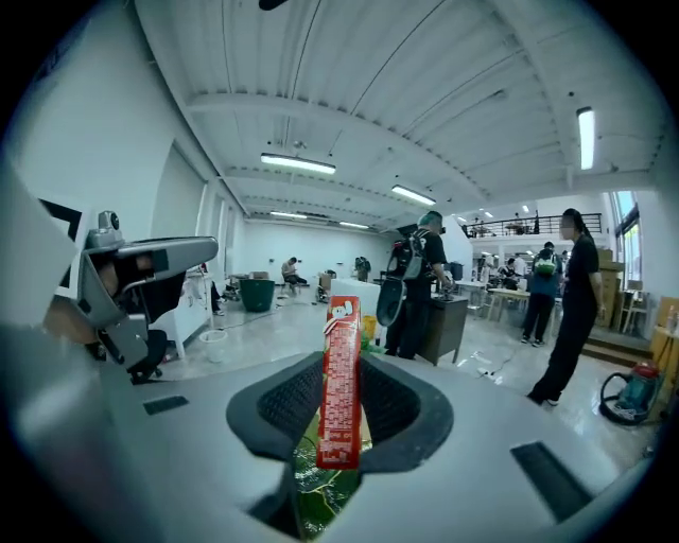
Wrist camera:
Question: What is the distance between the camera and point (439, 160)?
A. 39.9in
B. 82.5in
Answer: B

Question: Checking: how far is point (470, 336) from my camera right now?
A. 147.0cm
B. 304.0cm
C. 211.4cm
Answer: C

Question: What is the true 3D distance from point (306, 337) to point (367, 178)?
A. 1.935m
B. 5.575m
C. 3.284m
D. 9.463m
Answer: C

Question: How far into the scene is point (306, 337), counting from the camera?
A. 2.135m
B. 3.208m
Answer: A

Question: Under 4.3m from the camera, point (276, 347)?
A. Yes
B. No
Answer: A

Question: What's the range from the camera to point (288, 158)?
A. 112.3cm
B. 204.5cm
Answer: B

